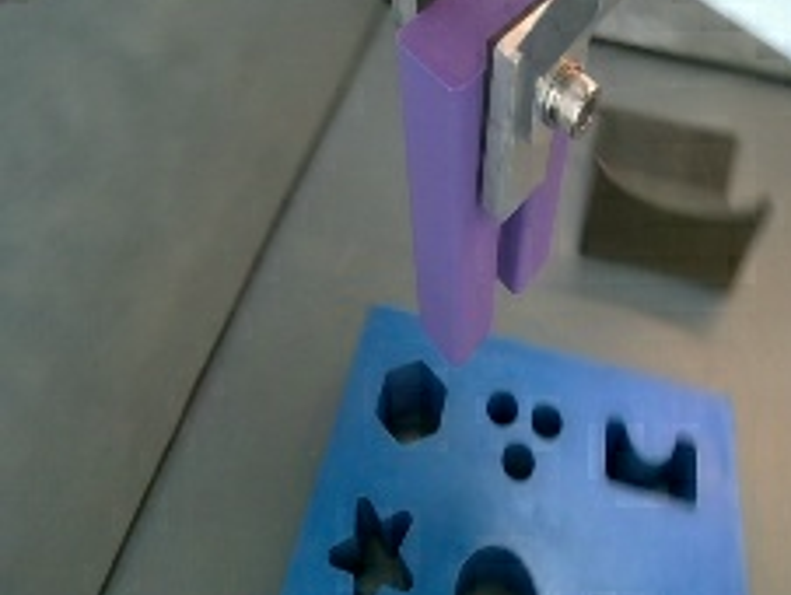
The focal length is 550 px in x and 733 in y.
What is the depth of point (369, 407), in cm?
32.9
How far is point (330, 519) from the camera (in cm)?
29.7
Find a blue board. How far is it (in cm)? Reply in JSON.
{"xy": [589, 509], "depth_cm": 29.7}
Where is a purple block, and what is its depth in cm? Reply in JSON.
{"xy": [463, 250], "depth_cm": 15.6}
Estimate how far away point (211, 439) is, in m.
0.374
